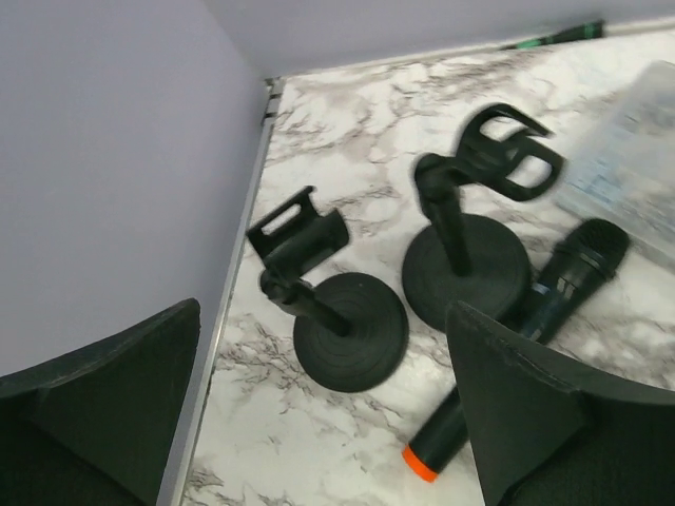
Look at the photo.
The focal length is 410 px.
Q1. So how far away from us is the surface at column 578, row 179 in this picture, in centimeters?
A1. 32.8

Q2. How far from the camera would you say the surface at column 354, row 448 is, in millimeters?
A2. 361

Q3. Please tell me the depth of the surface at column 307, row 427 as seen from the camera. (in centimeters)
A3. 38.2

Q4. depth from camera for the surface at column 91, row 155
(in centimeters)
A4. 35.0

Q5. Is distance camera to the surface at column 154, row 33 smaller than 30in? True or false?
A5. true

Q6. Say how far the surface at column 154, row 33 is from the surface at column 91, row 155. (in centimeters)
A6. 14.8

